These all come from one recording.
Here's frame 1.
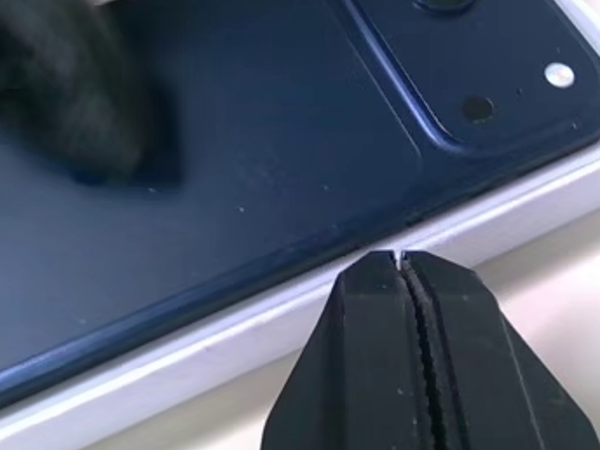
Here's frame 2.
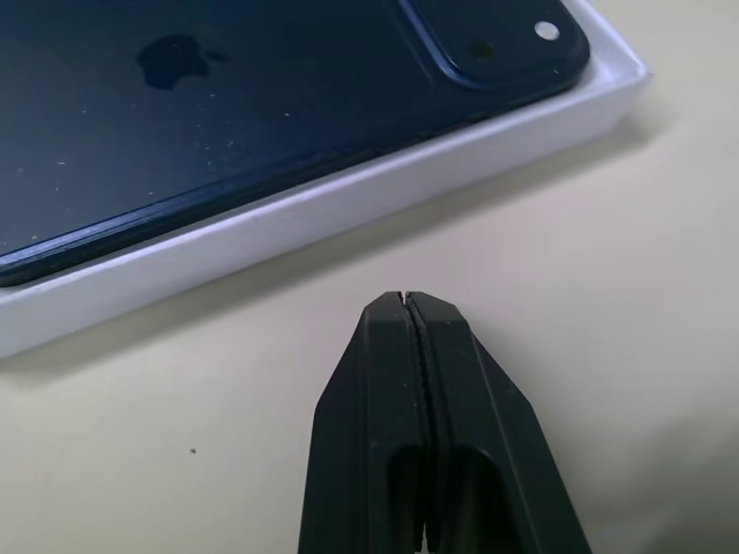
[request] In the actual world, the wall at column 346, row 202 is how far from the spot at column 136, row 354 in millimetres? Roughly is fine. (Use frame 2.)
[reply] 60
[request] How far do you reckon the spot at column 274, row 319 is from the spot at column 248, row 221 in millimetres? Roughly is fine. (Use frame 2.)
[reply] 24
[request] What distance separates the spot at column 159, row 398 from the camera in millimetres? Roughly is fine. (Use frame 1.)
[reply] 126
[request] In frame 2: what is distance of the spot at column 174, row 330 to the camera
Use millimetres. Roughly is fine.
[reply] 107
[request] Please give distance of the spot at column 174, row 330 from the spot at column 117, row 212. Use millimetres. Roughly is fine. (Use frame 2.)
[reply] 32
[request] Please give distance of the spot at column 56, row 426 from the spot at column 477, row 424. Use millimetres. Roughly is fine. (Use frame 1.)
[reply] 84
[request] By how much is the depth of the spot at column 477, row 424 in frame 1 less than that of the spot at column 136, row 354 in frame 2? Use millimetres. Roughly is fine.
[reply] 43
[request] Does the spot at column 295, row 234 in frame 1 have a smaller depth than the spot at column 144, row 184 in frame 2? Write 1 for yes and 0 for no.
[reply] 0
